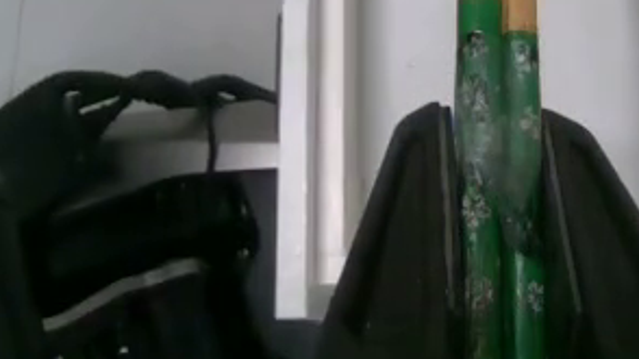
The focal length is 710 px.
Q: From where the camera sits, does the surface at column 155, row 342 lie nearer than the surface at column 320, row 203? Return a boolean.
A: false
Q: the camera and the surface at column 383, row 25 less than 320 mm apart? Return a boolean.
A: false
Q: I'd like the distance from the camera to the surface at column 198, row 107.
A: approx. 812 mm
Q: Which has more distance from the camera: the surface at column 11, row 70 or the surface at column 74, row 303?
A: the surface at column 11, row 70
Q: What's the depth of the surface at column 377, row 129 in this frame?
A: approx. 602 mm
